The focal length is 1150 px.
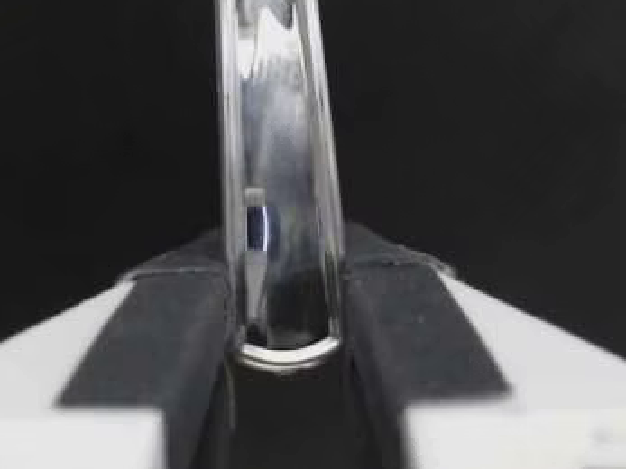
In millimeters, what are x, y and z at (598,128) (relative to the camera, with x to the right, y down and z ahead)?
(59, -22, 239)

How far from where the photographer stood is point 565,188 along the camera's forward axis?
0.239 meters

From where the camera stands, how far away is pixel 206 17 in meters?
0.212

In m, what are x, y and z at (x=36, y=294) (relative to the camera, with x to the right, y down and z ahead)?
(-0.050, 0.011, 0.210)

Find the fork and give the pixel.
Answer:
(275, 119)

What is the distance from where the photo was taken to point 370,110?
0.224 meters

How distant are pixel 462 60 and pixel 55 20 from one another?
0.079 metres

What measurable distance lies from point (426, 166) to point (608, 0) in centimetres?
5.2

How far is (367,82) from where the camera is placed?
22.3 cm

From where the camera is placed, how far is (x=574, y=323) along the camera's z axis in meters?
0.243

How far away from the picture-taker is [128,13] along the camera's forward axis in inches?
8.20

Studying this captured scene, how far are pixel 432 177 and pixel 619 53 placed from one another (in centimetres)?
4.9

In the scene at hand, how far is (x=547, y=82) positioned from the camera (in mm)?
234

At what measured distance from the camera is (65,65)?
20.6cm

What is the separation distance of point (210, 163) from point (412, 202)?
42mm
